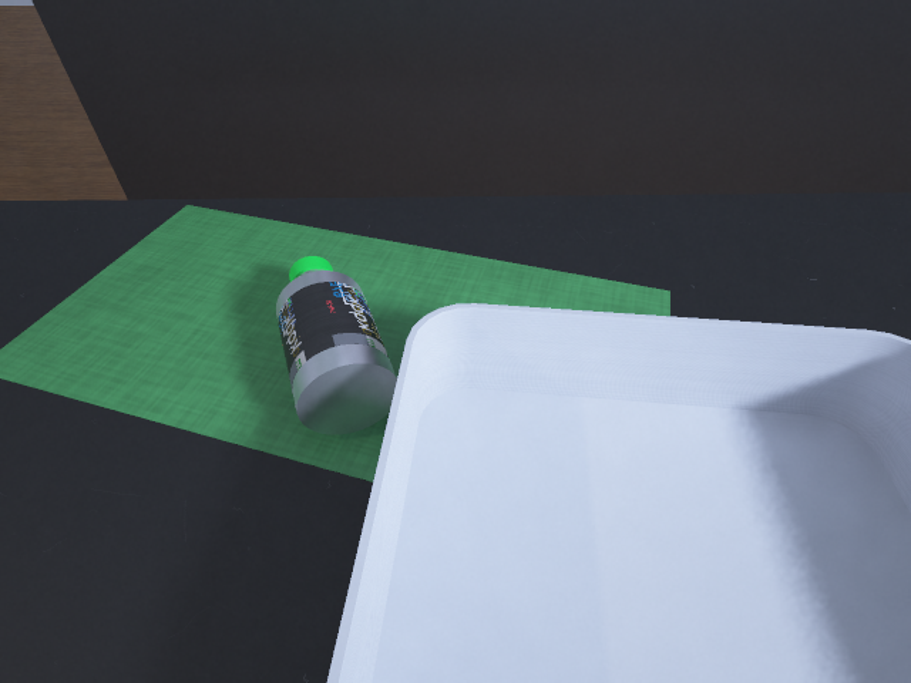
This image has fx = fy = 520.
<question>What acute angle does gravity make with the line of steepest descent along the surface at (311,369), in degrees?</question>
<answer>56</answer>
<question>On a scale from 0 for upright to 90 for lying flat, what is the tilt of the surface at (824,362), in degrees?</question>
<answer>0</answer>
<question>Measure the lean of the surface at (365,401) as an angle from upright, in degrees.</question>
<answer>0</answer>
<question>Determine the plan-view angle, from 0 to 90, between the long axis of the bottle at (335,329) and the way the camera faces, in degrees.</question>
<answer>21</answer>
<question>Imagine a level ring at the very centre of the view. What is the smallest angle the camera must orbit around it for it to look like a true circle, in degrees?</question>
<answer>45</answer>
